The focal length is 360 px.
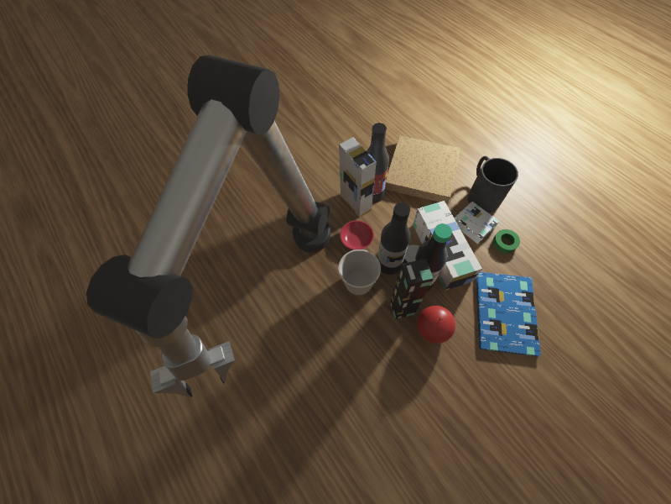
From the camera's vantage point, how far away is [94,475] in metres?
0.686

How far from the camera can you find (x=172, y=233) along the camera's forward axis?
37.8cm

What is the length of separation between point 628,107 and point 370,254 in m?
0.946

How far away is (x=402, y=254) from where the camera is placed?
0.767m

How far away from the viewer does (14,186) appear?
101.2 centimetres

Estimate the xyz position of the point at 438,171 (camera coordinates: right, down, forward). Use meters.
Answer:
(0.270, -0.211, 0.950)

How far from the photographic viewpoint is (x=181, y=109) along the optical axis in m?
1.131

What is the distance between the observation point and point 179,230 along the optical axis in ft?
1.250

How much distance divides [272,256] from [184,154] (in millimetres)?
515

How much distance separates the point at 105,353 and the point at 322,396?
487mm

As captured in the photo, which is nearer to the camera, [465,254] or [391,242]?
[391,242]

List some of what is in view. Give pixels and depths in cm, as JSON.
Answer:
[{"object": "box", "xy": [475, 222], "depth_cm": 87.8}, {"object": "bottle", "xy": [394, 240], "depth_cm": 72.0}, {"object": "book", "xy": [507, 314], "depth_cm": 78.9}]

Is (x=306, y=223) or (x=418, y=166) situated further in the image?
(x=418, y=166)

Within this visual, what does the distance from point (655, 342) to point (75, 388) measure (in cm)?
122.9

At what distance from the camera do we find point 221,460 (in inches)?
27.19

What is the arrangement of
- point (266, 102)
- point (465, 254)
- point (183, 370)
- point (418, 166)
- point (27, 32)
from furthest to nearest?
point (27, 32), point (418, 166), point (465, 254), point (183, 370), point (266, 102)

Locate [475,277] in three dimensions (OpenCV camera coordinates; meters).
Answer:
(0.315, 0.058, 0.814)

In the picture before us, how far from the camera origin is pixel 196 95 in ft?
1.282
